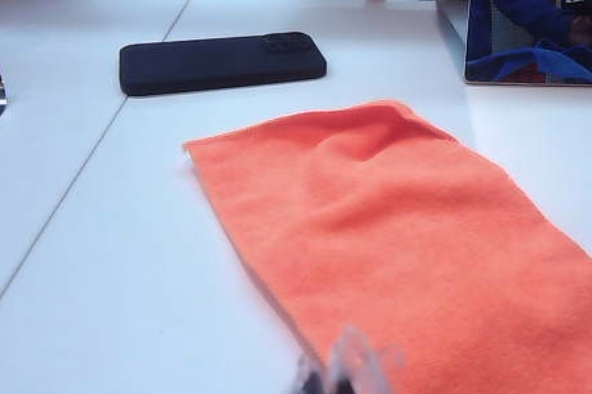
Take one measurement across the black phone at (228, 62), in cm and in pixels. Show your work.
True span ≈ 16.0 cm
Opposite edges: (120, 71), (322, 55)
Span in the image = √((322 − 120)² + (71 − 55)²) = 203 px
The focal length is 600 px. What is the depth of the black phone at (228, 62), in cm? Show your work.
Distance = focal length × true span ÷ span in the image = 600 × 16.0 ÷ 203 = 47.3 cm
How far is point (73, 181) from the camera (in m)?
0.36
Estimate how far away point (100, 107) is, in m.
0.44
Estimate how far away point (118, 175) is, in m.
0.37
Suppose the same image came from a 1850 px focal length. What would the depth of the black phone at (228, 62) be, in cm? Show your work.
Distance = focal length × true span ÷ span in the image = 1850 × 16.0 ÷ 203 = 145.8 cm
